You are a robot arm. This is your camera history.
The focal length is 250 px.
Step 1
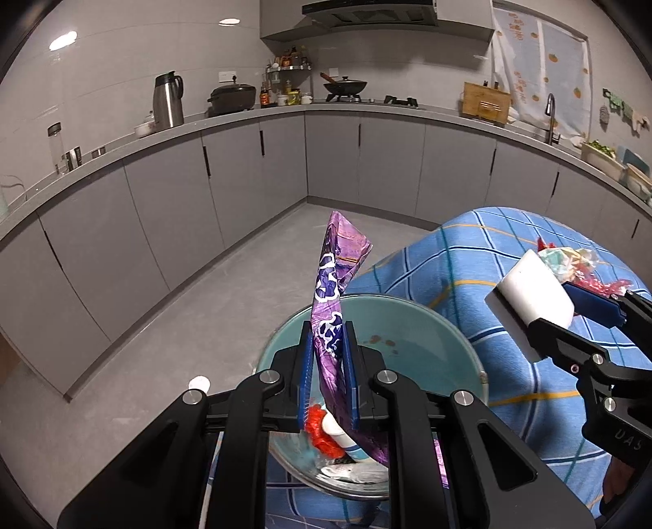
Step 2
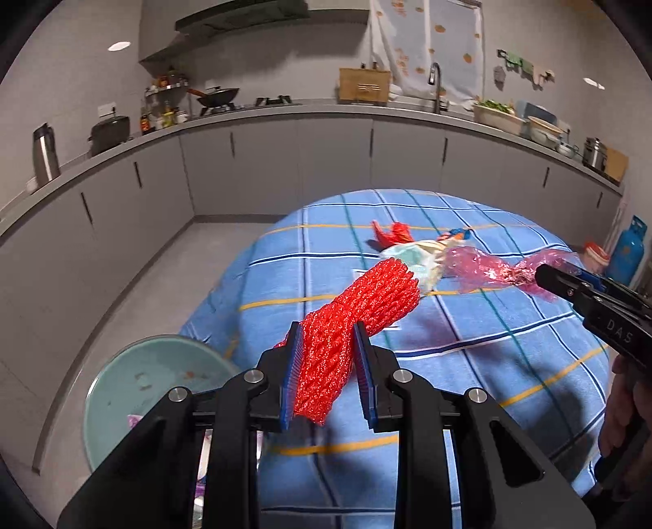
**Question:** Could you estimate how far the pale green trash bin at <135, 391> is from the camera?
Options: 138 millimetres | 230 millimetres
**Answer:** 230 millimetres

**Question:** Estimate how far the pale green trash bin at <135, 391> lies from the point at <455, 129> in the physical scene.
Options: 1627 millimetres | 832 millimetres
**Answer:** 1627 millimetres

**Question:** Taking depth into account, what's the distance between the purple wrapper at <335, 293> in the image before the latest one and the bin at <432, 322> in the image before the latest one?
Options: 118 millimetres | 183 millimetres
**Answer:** 183 millimetres

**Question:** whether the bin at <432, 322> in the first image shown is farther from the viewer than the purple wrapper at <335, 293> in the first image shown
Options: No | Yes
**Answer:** Yes

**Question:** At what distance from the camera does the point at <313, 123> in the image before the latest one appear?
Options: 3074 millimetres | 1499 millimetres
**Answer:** 1499 millimetres

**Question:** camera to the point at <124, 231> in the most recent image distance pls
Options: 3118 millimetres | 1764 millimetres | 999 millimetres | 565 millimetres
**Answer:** 999 millimetres

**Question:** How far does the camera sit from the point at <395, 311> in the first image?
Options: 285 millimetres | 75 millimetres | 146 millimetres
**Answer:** 285 millimetres

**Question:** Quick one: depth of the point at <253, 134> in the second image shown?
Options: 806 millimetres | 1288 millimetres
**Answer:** 1288 millimetres

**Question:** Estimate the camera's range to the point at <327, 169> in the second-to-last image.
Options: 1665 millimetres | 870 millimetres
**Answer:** 1665 millimetres

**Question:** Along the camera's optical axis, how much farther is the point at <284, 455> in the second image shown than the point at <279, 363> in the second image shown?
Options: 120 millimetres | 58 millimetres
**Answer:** 58 millimetres

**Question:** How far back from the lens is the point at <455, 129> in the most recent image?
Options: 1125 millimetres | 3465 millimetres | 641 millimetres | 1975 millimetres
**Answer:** 1125 millimetres

